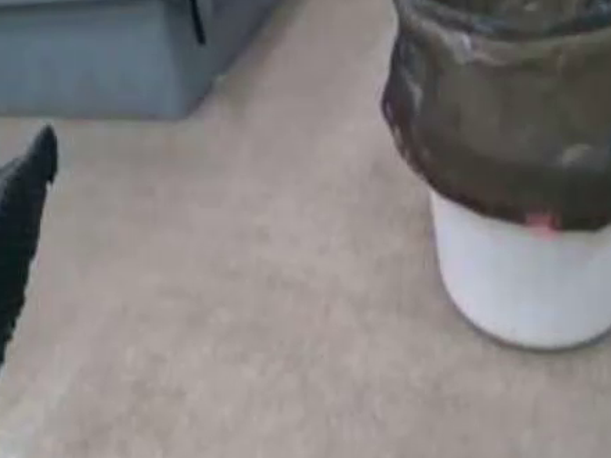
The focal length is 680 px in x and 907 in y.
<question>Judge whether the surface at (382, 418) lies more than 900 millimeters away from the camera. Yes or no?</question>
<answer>no</answer>
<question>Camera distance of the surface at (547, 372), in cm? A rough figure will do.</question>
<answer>65 centimeters</answer>
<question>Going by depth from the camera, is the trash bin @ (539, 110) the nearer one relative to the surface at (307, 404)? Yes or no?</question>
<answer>yes</answer>
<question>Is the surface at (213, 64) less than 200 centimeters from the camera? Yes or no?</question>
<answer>yes</answer>
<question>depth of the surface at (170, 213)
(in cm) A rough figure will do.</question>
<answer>94 centimeters</answer>
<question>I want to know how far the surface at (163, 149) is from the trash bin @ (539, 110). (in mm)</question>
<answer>672 millimeters</answer>
